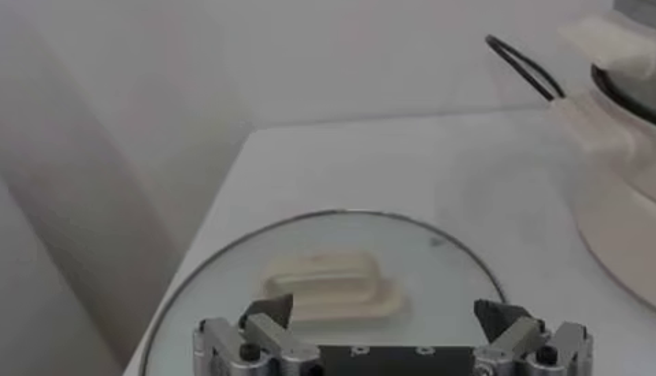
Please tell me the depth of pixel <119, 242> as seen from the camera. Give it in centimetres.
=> 78.4 cm
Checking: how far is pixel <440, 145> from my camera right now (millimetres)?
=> 567 mm
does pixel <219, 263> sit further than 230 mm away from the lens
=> yes
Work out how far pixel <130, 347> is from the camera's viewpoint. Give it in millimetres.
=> 936 mm
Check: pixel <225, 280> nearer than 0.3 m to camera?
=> no
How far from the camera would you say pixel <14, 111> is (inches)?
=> 26.1 in
